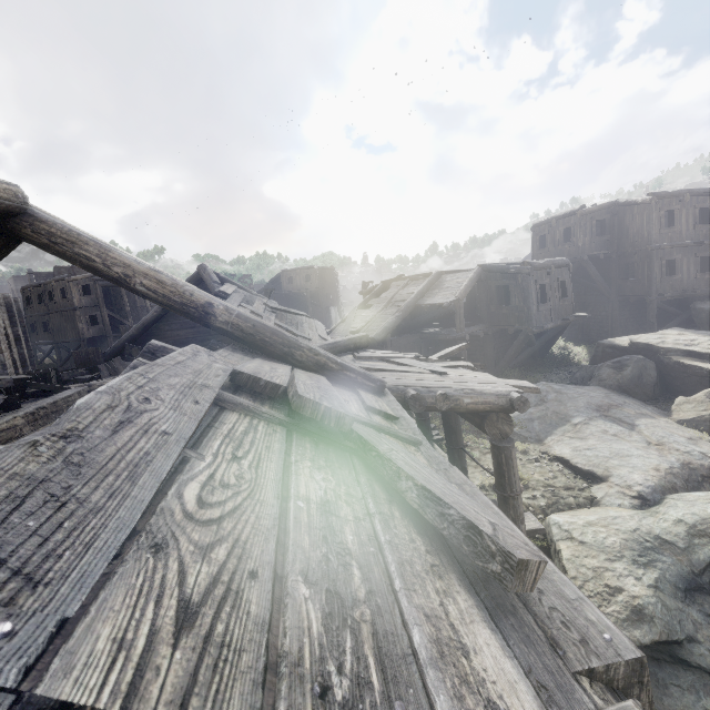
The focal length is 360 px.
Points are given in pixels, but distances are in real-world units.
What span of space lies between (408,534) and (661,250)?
1024 inches

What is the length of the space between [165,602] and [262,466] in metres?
0.87

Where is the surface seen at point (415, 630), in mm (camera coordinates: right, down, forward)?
(198, 905, 1165)

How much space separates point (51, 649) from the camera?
682mm

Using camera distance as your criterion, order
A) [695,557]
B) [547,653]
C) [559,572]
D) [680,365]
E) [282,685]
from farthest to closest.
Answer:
[680,365], [695,557], [559,572], [547,653], [282,685]

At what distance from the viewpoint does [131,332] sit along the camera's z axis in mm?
13000

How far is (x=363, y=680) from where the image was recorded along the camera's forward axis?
915 mm

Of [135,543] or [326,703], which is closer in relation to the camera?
[326,703]

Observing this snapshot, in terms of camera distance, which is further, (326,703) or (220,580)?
(220,580)

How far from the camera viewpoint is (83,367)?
12.4 meters

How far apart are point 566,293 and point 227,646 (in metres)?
21.3

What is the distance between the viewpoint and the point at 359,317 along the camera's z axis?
796 inches

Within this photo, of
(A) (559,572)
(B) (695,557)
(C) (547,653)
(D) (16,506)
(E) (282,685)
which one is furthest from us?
(B) (695,557)

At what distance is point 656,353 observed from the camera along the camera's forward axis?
13.8 m

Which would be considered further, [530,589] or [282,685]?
[530,589]

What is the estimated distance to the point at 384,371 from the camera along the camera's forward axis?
22.5 ft

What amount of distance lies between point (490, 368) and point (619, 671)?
17.8 m

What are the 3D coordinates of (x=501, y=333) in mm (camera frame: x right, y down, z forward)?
(7783, -1145, 18797)

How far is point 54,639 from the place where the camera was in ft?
2.30

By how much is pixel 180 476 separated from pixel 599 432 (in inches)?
455

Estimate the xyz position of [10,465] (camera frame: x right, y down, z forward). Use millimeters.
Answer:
(-940, 301, 969)

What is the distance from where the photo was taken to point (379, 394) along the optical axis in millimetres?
5234

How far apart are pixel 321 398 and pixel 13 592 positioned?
1.92 metres
